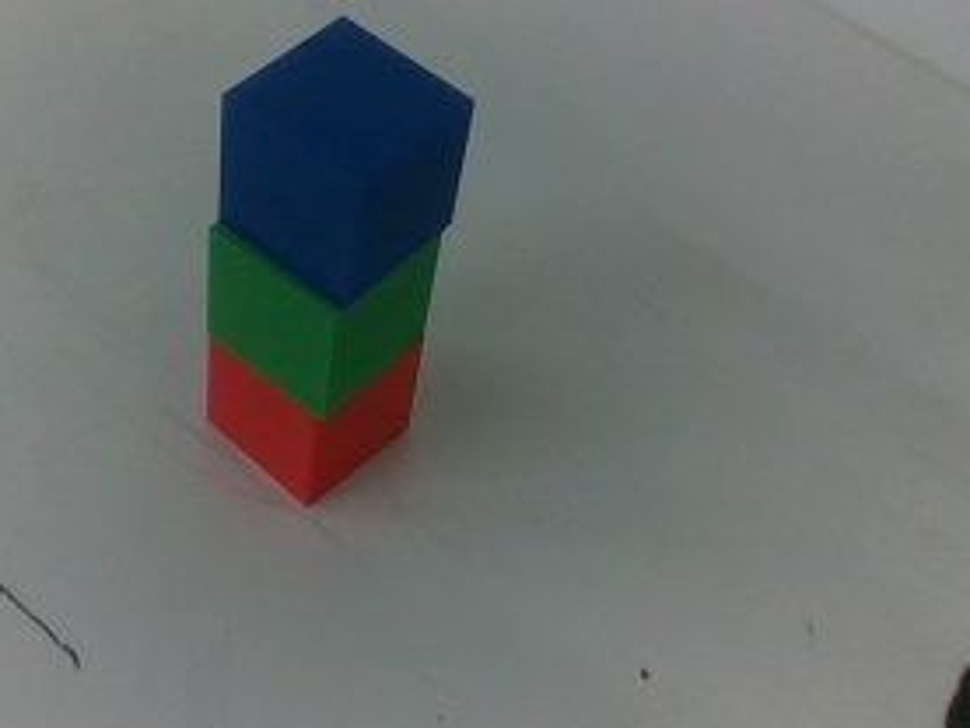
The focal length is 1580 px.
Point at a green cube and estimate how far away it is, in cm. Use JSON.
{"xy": [316, 344], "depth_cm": 46.3}
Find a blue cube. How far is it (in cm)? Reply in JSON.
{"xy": [348, 124], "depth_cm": 41.5}
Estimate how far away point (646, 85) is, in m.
0.662
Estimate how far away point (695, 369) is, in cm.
57.7
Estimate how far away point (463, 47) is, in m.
0.666
